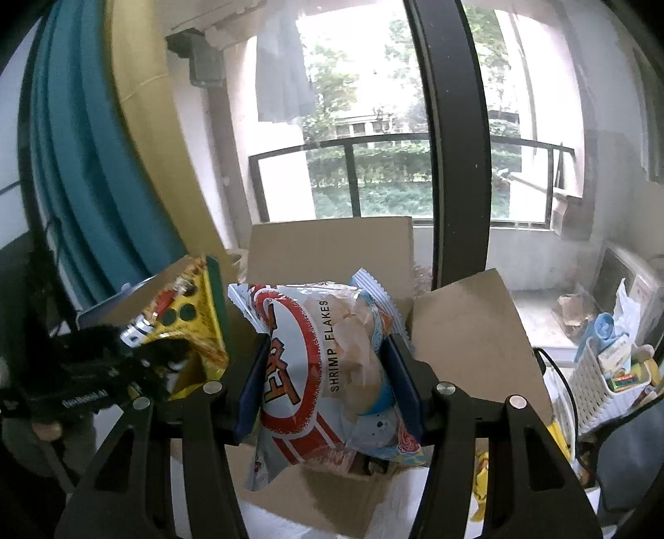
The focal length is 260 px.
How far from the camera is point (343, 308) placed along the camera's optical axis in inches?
4.24

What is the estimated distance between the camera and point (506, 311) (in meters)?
0.192

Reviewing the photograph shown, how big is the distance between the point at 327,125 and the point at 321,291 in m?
1.694

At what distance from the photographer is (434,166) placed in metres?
0.307

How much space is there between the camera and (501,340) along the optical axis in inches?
6.74

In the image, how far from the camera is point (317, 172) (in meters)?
1.718

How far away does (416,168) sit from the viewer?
60.56 inches

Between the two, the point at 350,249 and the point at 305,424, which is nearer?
the point at 305,424

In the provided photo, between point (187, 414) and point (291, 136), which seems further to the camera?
point (291, 136)

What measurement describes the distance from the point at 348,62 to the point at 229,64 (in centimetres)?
83.0

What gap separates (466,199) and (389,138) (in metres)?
1.450

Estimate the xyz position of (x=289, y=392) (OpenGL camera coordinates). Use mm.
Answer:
(-15, -47, -90)

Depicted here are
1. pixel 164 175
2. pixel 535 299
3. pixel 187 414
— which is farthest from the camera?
pixel 535 299

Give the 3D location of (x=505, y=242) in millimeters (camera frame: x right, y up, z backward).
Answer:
(1234, 196, -1472)

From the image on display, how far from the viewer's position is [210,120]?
4.837ft

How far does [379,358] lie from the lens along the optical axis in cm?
10.5

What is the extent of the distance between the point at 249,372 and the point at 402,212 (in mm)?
1779
